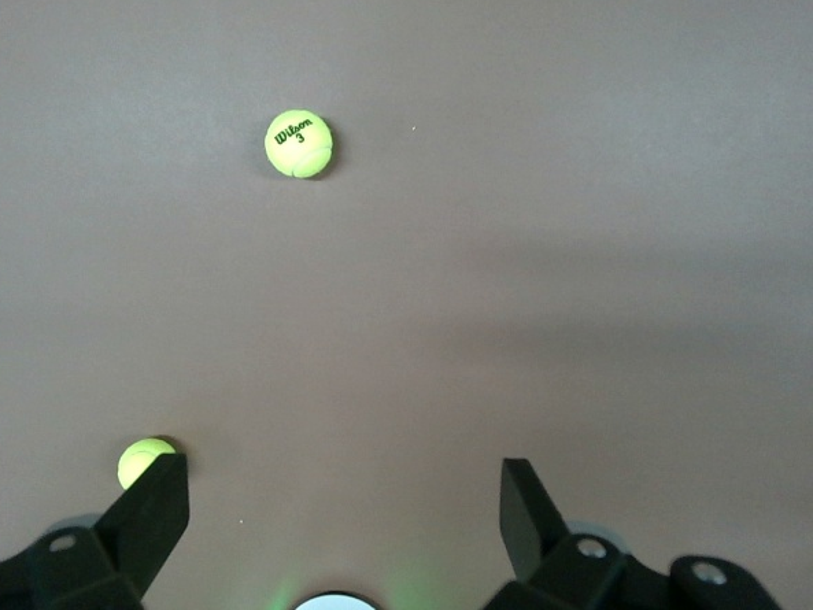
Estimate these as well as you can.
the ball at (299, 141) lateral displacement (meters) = 0.07 left
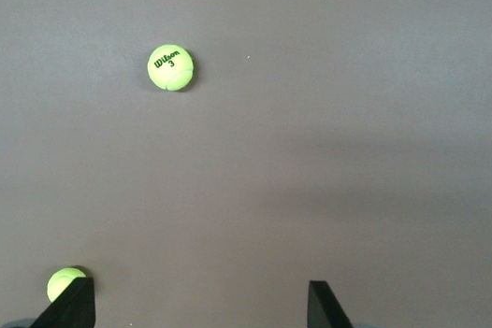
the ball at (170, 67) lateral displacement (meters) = 0.07 left
